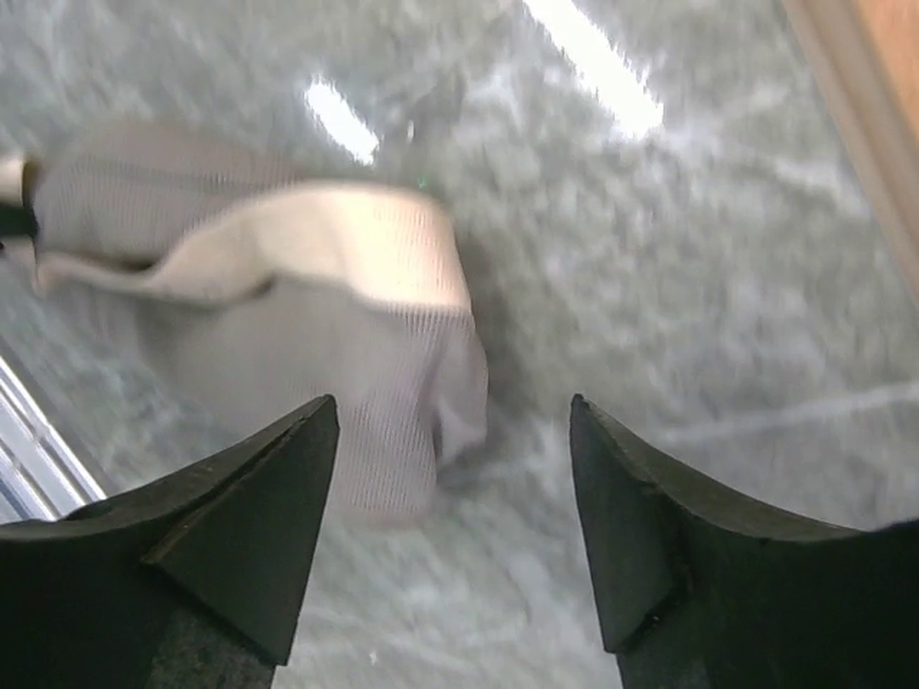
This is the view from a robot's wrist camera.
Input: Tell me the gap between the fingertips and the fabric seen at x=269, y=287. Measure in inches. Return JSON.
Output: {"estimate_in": 4.1}
